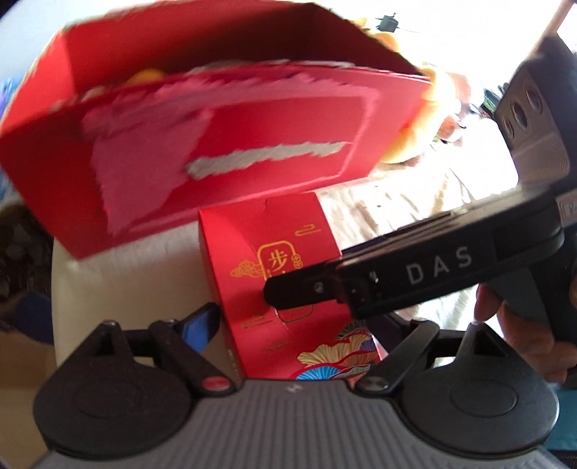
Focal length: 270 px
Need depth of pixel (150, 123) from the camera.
10.7 centimetres

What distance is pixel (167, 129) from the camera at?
11.7 centimetres

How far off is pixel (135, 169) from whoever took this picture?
12.6 centimetres

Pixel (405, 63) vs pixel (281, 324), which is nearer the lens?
pixel (281, 324)

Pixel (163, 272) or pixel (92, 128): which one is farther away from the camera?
pixel (163, 272)

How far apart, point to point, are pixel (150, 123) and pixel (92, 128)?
3.0 centimetres

